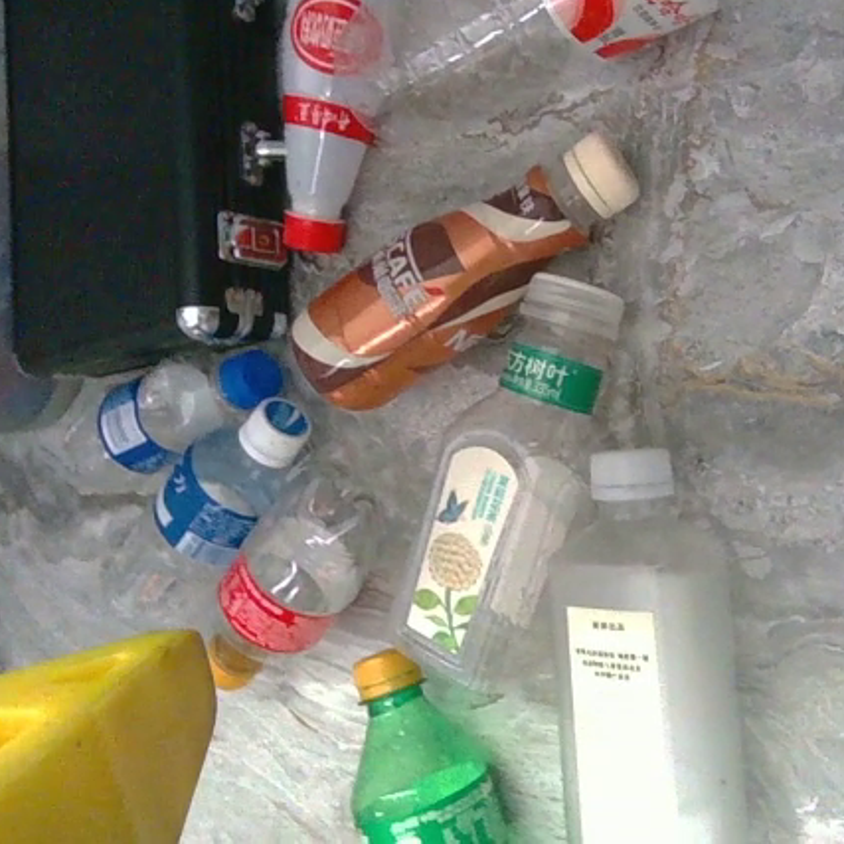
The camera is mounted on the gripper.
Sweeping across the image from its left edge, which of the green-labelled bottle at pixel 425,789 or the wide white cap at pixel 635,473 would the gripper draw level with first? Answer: the green-labelled bottle
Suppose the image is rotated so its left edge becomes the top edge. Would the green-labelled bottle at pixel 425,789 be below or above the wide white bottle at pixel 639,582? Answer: above
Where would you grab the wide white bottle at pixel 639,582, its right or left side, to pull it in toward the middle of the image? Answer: left
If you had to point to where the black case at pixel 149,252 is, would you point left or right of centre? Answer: left
